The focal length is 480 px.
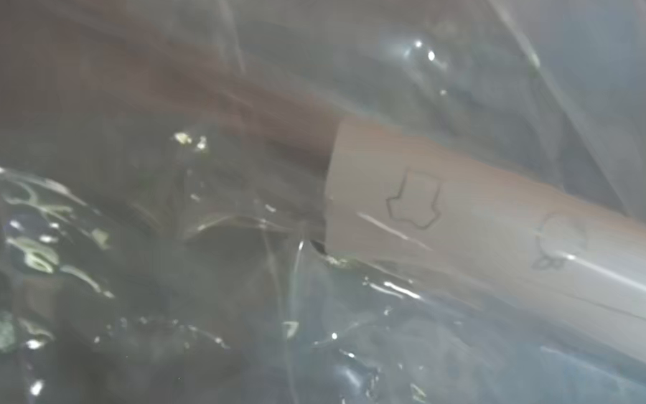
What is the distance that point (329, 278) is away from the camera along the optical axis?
12.3 cm

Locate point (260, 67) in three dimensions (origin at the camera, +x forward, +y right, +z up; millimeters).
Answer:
(117, -14, 28)

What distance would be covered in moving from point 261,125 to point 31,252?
0.05 metres

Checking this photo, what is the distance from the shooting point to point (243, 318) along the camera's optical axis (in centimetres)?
11.6

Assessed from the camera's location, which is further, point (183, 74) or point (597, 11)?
point (597, 11)

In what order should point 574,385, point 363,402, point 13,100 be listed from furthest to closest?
point 574,385, point 363,402, point 13,100

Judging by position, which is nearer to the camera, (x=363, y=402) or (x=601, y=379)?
(x=363, y=402)

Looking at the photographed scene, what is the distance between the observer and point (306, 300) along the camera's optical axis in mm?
121

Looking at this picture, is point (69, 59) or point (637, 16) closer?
point (69, 59)

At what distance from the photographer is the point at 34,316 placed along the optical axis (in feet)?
0.34

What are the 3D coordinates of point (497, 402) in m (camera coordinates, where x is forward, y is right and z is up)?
(0.140, 0.054, -0.058)

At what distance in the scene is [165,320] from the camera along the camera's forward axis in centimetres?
11.1

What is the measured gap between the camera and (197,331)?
11.3 centimetres

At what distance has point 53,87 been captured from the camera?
0.10 m

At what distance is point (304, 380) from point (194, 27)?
0.08 meters

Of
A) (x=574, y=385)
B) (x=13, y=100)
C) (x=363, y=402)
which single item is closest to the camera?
(x=13, y=100)

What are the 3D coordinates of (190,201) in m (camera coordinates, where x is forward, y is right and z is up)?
(0.113, -0.029, 0.000)

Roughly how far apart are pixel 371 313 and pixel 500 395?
5.2cm

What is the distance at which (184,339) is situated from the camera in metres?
0.11

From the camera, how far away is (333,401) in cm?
12.4

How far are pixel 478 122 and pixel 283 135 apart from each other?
0.182 ft

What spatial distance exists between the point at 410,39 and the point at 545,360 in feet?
0.33

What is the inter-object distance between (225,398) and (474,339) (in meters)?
0.07
